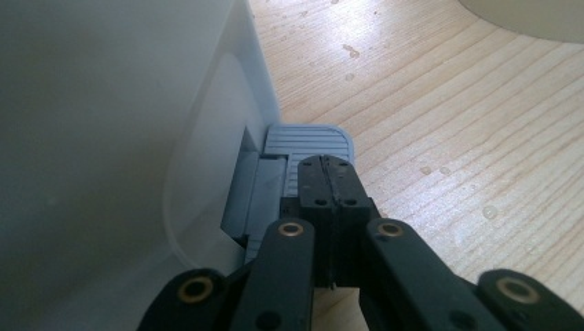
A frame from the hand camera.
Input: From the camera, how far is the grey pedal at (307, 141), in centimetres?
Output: 12.1 centimetres
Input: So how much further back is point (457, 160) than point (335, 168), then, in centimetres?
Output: 3.3 centimetres
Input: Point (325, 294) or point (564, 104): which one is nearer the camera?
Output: Point (325, 294)
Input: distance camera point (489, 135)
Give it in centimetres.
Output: 13.0 centimetres
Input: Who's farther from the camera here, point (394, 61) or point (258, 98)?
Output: Point (394, 61)
